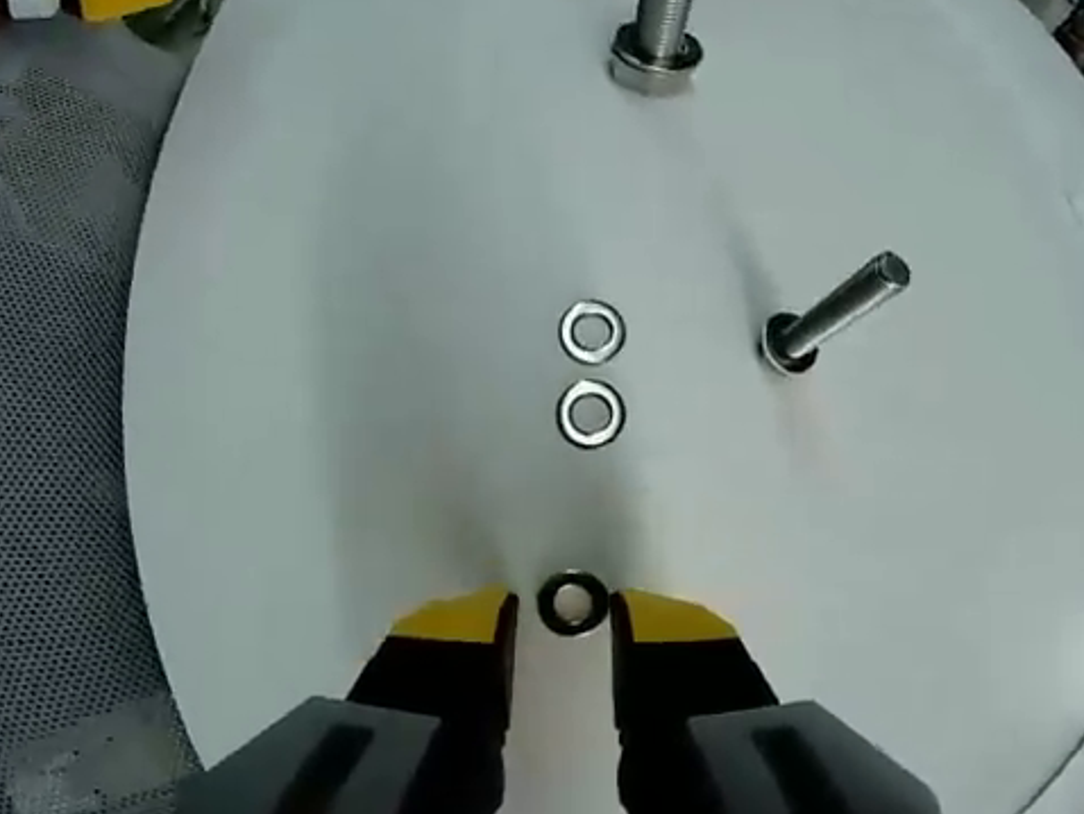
the small steel washer at pixel (x=590, y=309) width across	0.019 metres
